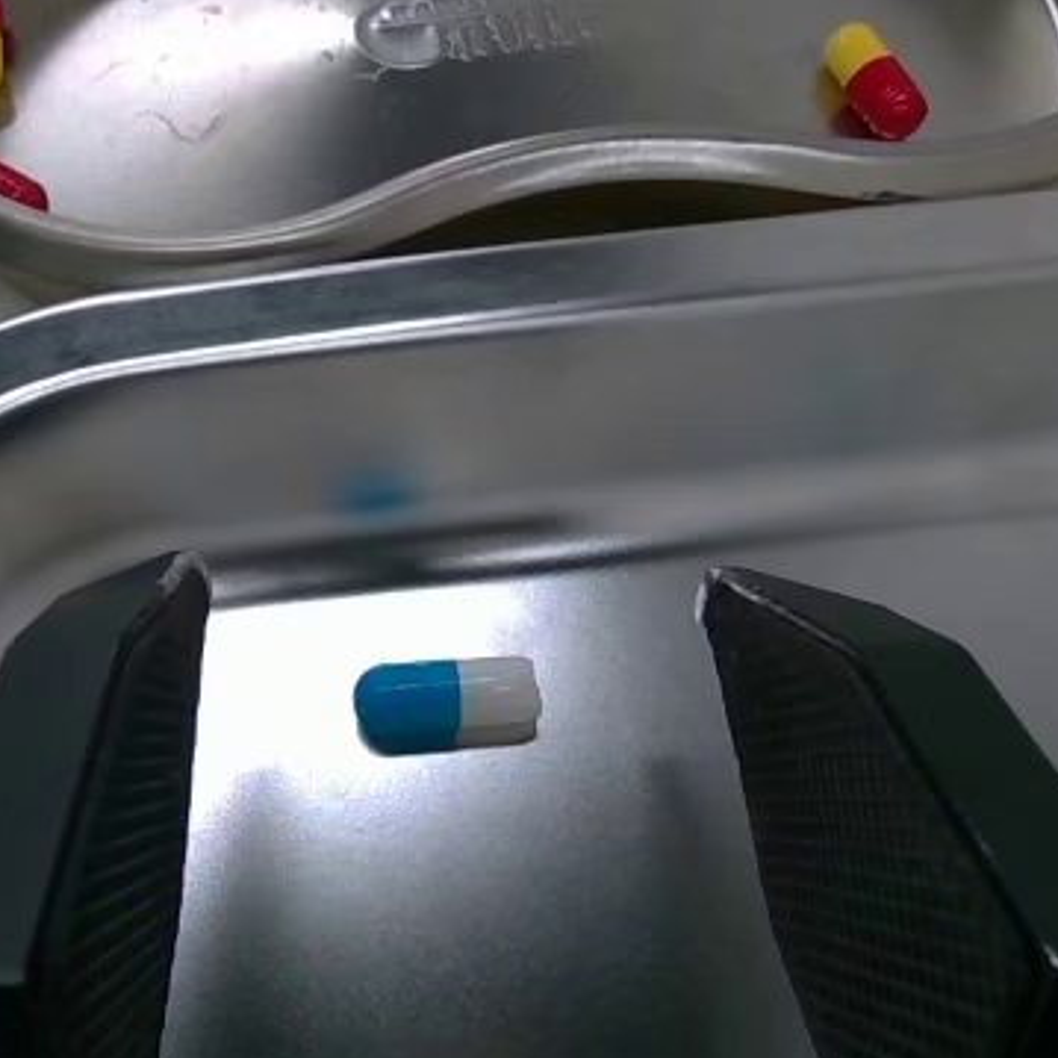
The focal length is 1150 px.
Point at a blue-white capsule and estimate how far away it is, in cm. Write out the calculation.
Location: (452, 705)
Opposite edges: (354, 712), (540, 701)
Span in pixels = √((540 - 354)² + (712 - 701)²) = 186 px
True span ≈ 2.1 cm
Distance = focal length · true span / span in pixels = 1150 · 2.1 / 186 = 13.0 cm
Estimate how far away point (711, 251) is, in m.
0.125
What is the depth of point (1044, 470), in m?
0.141
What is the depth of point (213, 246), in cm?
13.0
